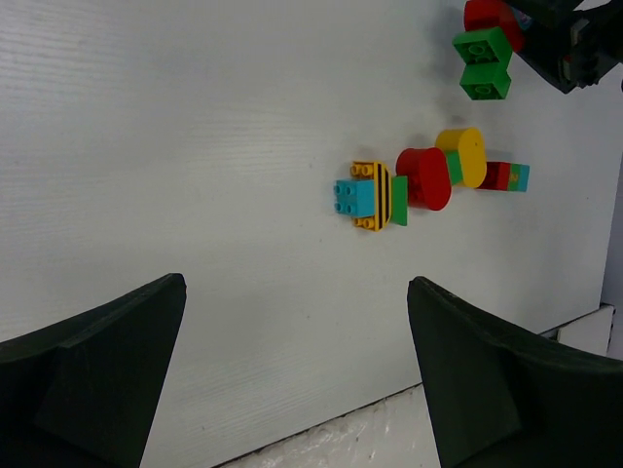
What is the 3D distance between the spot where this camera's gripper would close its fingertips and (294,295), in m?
0.199

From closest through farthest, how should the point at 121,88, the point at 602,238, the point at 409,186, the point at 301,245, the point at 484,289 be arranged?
the point at 121,88, the point at 301,245, the point at 409,186, the point at 484,289, the point at 602,238

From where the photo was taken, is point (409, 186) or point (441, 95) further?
point (441, 95)

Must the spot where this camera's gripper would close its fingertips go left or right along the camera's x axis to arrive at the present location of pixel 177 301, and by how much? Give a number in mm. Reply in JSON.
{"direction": "left", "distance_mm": 43}

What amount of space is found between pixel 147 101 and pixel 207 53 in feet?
0.186

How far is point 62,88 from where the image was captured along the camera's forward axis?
23.4 centimetres

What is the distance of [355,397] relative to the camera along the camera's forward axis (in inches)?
16.07

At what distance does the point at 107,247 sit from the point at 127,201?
0.113ft

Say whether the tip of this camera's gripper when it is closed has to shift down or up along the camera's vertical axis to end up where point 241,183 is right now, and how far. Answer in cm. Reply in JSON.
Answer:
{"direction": "up", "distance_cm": 6.2}

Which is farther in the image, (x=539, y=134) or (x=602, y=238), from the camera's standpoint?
(x=602, y=238)

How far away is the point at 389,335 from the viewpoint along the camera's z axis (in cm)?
41.7

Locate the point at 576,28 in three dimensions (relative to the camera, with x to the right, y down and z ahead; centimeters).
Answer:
(18.8, -14.7, 26.3)

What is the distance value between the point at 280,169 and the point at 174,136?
8.8cm

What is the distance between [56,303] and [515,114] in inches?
20.01

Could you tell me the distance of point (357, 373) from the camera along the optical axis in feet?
1.321

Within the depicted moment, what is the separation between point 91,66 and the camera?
0.784 ft

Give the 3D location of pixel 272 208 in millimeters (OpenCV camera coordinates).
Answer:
(-30, -27, 319)

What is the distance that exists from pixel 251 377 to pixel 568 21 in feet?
1.341

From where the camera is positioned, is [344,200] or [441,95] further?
[441,95]

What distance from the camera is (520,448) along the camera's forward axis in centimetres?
7.1

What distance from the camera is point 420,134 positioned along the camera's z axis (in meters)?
0.387

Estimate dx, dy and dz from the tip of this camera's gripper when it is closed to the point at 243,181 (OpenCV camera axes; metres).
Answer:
(-0.045, -0.063, 0.154)

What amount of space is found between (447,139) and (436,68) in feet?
0.236

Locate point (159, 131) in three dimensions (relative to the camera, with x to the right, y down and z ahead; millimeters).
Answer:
(-104, -76, 266)

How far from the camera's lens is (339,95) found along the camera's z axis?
0.332 m

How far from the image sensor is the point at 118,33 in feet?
0.798

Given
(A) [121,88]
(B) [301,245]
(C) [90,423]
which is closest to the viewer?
(C) [90,423]
